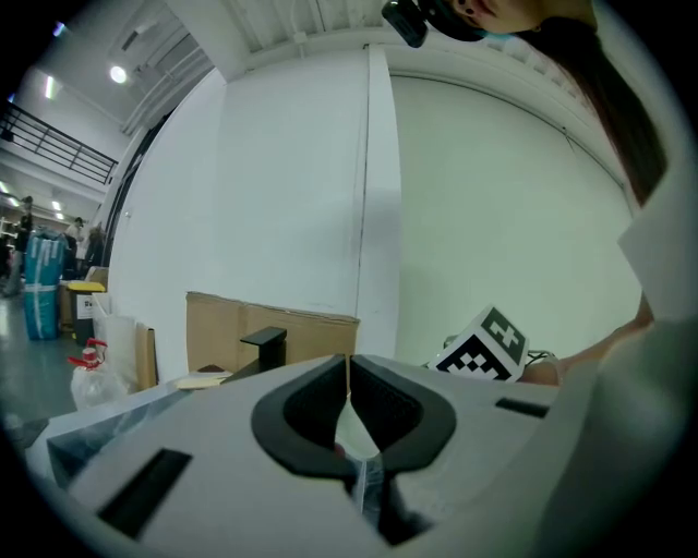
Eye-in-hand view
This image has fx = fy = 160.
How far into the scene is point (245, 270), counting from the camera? 44.6 cm
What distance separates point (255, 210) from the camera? 46.8 cm
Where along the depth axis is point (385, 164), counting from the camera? 40.5 cm
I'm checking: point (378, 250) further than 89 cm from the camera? No
